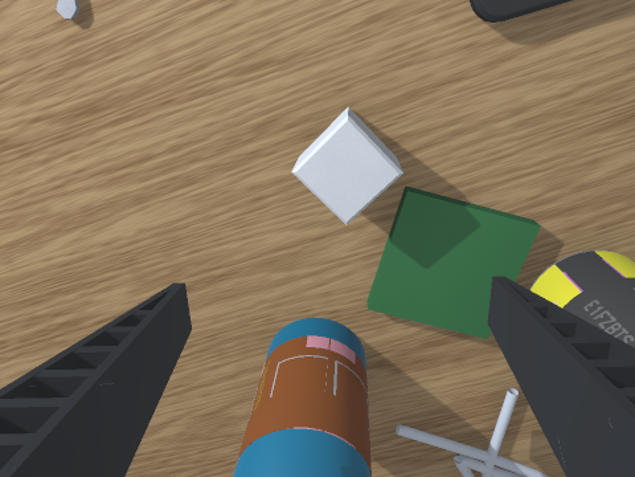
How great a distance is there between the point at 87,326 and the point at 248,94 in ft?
0.452

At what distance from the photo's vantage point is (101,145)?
0.621ft

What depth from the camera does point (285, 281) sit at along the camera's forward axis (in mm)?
207

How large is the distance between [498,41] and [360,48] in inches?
1.97

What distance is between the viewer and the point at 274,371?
185mm

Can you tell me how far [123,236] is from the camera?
20.4 cm

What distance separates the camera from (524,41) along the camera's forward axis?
6.43 inches

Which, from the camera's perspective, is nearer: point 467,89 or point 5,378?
point 467,89

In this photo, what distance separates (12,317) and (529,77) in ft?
0.832

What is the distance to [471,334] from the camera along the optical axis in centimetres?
20.2

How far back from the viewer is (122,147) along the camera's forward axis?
189mm

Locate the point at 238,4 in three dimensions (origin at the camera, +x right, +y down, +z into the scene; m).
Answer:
(-0.028, -0.084, 0.166)

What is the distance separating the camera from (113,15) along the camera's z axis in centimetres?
17.0

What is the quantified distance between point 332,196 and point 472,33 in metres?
0.078

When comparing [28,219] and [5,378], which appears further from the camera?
[5,378]

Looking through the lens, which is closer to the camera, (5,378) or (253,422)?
(253,422)

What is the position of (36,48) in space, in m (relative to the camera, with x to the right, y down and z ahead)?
(-0.107, -0.072, 0.177)
